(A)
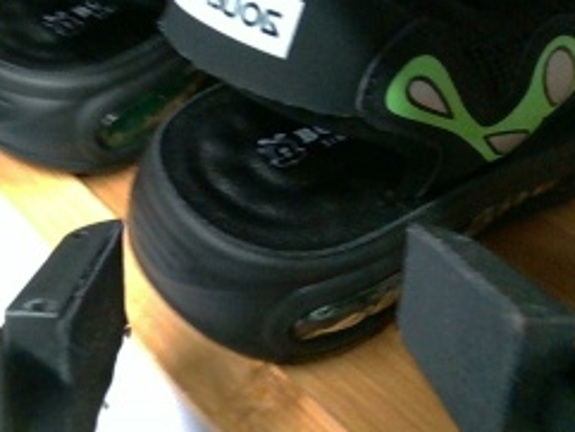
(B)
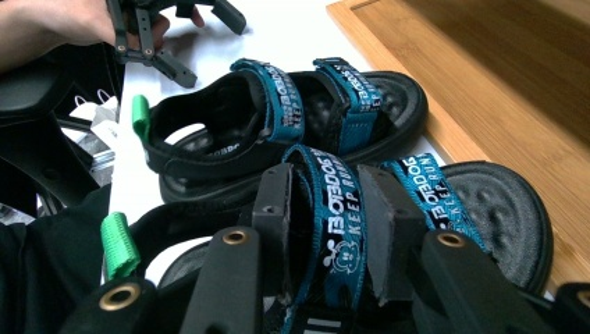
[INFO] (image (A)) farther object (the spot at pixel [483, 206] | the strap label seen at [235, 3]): The spot at pixel [483, 206]
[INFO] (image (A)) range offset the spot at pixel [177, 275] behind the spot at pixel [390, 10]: 2.5 centimetres
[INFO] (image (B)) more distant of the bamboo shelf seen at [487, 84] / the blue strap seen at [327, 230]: The bamboo shelf
